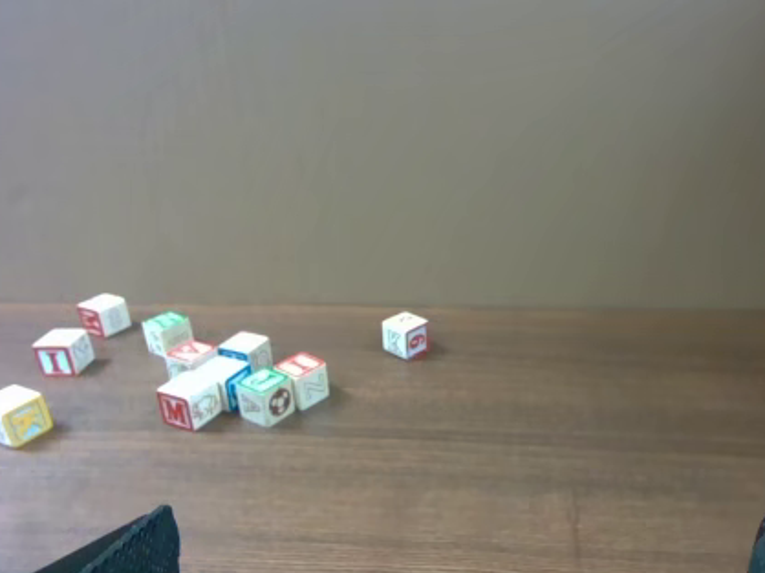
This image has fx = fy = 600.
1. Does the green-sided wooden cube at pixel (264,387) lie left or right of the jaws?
Left.
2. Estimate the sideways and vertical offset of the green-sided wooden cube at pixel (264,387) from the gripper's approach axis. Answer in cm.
Left 14.7 centimeters / down 14.6 centimeters.
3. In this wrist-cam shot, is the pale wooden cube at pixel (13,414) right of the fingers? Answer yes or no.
No.
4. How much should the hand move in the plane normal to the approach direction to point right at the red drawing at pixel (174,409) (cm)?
Left 21.2 centimeters / down 16.0 centimeters.
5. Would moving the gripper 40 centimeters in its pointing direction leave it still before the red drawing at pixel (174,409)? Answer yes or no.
No.
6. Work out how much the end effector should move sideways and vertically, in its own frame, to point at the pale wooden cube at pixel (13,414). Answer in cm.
Left 31.4 centimeters / down 15.3 centimeters.
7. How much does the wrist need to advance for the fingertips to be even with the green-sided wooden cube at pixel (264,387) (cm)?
30.0 centimeters.
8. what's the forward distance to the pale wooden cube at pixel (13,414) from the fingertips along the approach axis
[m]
0.271 meters.
